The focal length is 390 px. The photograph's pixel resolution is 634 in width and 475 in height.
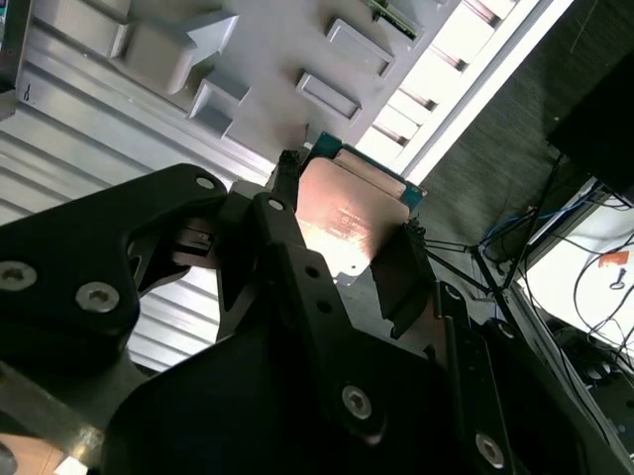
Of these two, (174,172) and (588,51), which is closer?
(174,172)

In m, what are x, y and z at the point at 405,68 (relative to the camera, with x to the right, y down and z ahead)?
(0.076, -0.140, 0.327)

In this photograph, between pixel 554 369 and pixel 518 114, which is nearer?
pixel 554 369

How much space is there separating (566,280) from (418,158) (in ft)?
4.192

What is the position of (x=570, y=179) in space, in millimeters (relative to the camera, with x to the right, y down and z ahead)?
(835, -184, 1276)

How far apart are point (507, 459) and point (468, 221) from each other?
1438 mm

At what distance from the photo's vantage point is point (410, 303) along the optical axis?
0.129 meters

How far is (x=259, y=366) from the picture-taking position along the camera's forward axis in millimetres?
69

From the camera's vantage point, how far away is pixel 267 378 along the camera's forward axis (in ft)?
0.222

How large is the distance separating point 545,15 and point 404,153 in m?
0.153

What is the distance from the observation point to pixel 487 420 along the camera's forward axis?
0.073 meters

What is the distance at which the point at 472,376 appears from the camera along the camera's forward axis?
81 mm

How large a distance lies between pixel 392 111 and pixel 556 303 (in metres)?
1.396

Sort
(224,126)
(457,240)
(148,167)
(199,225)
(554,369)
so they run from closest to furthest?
(199,225) < (224,126) < (148,167) < (554,369) < (457,240)

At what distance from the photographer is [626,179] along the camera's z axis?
92.5 cm

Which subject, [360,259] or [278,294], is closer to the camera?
[278,294]

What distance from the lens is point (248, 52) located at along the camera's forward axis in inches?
12.79

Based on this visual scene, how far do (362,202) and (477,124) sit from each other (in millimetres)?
1213

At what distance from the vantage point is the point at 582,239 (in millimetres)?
1265

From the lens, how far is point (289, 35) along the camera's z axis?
0.316m

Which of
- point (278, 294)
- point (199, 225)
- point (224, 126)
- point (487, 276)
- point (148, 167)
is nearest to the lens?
point (278, 294)

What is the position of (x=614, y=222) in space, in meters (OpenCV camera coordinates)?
(0.946, -0.043, 1.228)

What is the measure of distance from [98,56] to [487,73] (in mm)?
336
